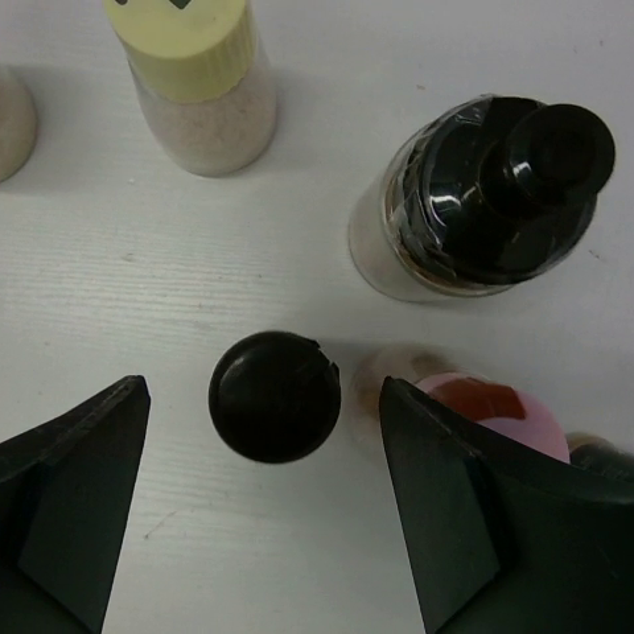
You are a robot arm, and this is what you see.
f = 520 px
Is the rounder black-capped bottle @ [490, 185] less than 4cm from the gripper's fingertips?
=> no
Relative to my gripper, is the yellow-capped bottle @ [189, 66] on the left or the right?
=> left
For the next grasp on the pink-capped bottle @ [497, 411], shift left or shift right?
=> right
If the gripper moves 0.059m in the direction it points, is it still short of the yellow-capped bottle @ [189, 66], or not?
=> yes
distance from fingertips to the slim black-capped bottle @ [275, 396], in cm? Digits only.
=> 0.9
